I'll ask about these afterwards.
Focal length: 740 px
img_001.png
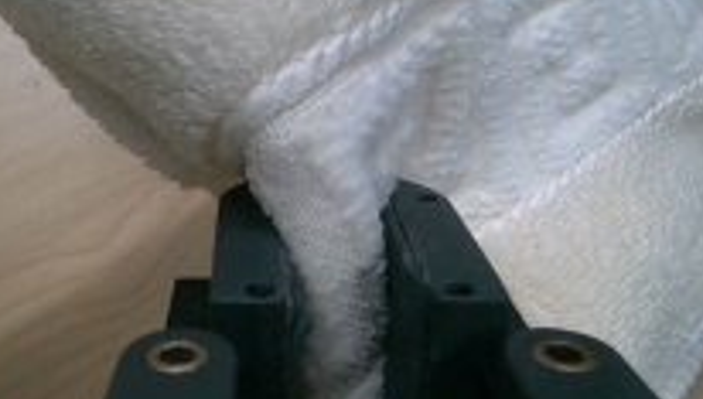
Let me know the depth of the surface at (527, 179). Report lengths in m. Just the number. 0.131
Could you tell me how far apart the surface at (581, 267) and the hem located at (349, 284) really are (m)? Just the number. 0.050
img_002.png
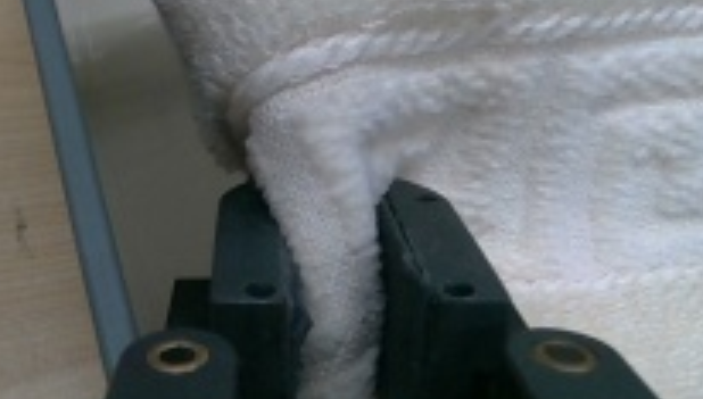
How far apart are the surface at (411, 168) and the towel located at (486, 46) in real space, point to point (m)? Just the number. 0.021
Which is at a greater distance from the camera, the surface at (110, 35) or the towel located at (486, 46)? surface at (110, 35)
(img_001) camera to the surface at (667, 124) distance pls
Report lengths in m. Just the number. 0.148
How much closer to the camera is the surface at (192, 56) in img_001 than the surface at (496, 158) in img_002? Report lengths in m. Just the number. 0.028
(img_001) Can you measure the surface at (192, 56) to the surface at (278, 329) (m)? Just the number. 0.036
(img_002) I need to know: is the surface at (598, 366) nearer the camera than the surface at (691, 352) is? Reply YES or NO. YES
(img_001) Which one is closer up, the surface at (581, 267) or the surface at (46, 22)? surface at (46, 22)
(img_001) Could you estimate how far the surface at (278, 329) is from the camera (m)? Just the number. 0.078
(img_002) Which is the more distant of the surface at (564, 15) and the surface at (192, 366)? surface at (564, 15)
